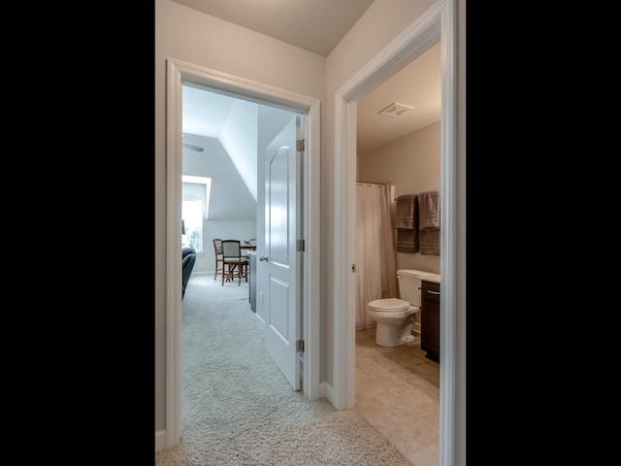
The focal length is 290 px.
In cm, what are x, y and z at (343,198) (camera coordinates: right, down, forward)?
(20, -20, 170)

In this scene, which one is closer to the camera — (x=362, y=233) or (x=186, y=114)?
(x=362, y=233)

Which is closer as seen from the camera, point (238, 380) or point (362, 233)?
point (238, 380)

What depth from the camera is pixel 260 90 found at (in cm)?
168

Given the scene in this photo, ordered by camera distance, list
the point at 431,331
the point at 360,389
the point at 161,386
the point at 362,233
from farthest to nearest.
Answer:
the point at 362,233 > the point at 431,331 > the point at 360,389 > the point at 161,386

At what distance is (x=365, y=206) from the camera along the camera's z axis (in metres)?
3.29

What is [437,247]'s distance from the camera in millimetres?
2865

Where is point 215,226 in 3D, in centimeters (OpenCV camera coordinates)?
(-248, -17, 757)

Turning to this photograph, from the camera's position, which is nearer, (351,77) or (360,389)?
(351,77)

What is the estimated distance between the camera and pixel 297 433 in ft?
4.94

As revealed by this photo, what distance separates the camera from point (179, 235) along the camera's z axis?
1.45 m

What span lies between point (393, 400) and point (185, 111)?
445cm

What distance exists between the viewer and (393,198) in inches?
139

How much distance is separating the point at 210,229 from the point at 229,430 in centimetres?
646

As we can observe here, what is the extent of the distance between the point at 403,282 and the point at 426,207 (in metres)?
0.83

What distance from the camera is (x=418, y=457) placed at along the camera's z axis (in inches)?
53.4

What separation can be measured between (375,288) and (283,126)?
6.56 ft

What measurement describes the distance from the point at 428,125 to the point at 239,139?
3.04m

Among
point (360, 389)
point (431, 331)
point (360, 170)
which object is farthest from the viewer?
point (360, 170)

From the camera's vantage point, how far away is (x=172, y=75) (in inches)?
56.8

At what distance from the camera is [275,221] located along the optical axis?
2.32m

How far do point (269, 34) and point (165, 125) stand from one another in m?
0.85

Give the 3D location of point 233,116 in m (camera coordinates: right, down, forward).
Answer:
(-1.16, -1.74, 4.34)
